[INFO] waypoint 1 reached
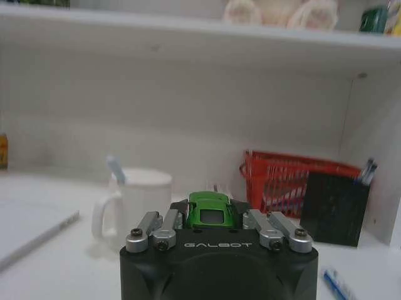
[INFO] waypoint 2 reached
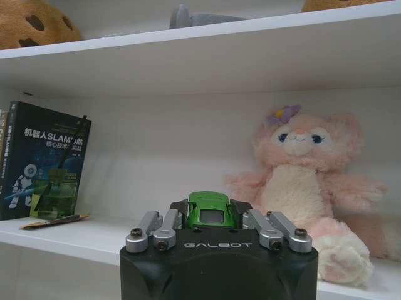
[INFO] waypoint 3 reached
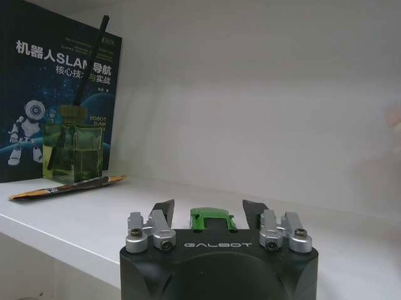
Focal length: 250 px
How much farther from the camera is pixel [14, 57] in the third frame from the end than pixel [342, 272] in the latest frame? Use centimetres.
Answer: 50.9 cm
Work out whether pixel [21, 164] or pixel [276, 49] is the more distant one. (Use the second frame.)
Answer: Pixel [21, 164]
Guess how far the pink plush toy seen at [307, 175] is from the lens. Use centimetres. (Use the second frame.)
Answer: Around 40.4 cm
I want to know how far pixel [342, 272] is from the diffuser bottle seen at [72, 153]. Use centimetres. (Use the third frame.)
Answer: Around 34.0 cm
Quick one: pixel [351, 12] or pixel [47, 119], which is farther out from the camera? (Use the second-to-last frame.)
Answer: Pixel [47, 119]
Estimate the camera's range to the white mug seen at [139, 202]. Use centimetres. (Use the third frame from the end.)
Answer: Around 30.0 cm
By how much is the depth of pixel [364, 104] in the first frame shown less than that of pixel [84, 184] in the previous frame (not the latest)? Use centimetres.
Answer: 13.3 cm
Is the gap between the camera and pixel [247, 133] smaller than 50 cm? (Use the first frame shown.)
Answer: No
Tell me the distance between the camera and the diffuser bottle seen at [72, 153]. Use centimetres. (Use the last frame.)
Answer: Around 34.7 cm
